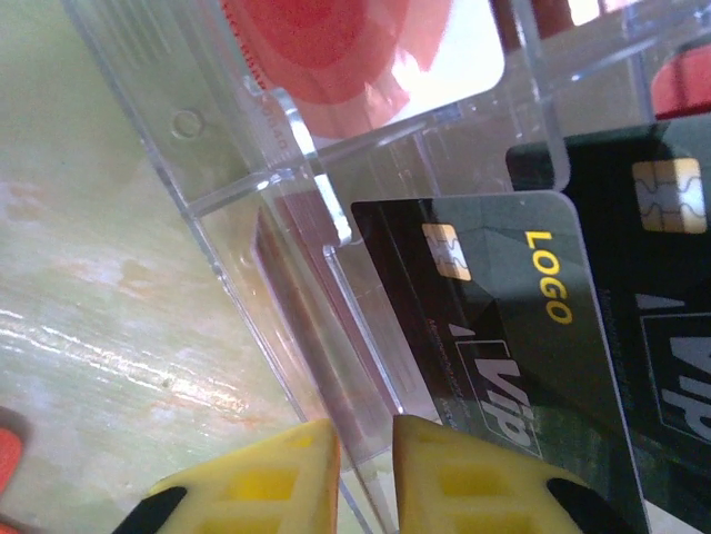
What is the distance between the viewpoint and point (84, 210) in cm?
10.7

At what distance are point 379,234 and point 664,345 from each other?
55 mm

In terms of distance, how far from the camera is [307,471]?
68 mm

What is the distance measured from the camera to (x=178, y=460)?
0.13m

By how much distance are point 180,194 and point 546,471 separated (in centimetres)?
10.1

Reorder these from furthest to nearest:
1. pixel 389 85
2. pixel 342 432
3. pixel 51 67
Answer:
pixel 342 432
pixel 51 67
pixel 389 85

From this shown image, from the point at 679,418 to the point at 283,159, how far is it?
10.4 cm

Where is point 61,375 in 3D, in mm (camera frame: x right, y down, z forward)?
(-81, 29, 116)

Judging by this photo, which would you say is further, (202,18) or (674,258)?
(202,18)

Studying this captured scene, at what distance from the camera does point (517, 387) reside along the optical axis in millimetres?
81

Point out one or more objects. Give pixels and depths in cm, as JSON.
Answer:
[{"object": "dark credit card", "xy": [500, 313], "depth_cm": 7.4}]

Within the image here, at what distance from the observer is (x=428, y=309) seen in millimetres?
92

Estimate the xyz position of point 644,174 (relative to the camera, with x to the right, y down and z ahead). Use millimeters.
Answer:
(40, -13, 60)

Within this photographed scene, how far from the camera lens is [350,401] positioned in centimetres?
14.0

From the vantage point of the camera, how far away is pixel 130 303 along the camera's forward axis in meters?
0.12

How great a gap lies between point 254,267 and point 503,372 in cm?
7.2

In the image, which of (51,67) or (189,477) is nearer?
(189,477)

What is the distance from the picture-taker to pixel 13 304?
0.358 feet
